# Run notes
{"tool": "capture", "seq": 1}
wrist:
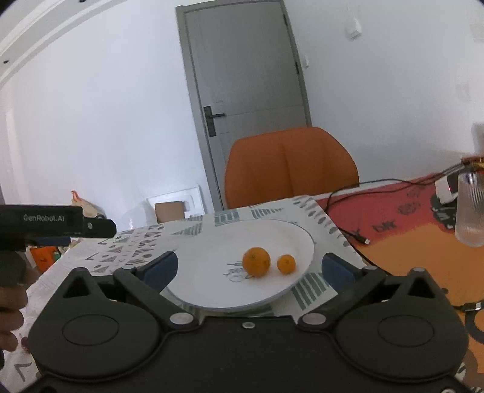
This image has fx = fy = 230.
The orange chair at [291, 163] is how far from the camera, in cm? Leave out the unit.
83
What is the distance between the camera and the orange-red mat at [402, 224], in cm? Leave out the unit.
35
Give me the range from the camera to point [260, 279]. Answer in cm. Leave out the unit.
29
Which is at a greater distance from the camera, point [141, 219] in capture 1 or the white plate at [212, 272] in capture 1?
point [141, 219] in capture 1
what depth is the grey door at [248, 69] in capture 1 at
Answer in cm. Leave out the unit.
155
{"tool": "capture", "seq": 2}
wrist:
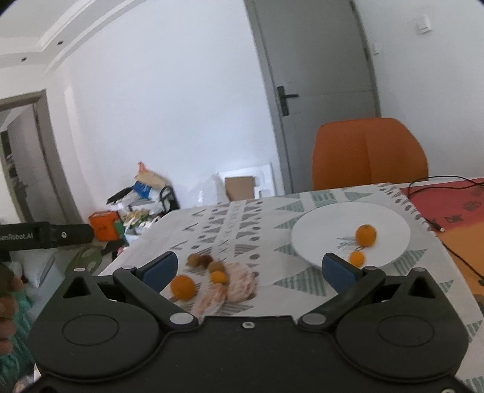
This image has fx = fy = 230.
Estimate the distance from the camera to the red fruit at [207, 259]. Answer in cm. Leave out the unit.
40
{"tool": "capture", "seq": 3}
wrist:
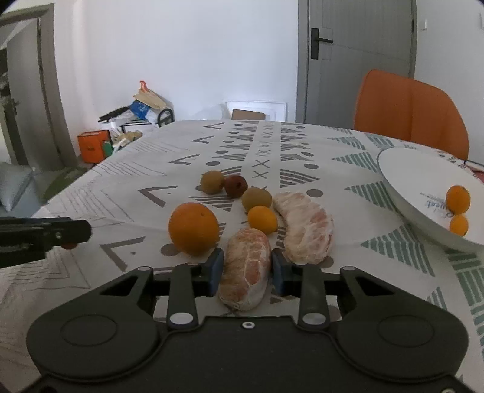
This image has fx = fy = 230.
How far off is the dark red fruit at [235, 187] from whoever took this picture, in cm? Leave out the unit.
24
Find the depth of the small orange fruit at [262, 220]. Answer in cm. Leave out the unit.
19
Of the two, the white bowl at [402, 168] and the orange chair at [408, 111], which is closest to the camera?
white bowl
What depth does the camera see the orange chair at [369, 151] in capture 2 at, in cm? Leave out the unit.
79
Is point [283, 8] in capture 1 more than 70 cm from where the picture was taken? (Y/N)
Y
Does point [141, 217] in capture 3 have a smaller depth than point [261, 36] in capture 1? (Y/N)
Y
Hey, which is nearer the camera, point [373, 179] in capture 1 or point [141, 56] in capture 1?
point [373, 179] in capture 1
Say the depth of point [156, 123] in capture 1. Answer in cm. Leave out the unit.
161
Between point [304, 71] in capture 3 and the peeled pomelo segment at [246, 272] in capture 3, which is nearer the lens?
peeled pomelo segment at [246, 272] in capture 3
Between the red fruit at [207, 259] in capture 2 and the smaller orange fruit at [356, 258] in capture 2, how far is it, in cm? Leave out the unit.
26
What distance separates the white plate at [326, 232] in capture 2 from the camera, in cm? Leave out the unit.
40
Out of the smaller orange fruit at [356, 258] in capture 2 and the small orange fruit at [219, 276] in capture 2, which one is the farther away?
small orange fruit
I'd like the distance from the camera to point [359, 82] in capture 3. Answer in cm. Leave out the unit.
133
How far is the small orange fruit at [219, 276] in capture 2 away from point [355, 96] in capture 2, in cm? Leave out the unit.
174
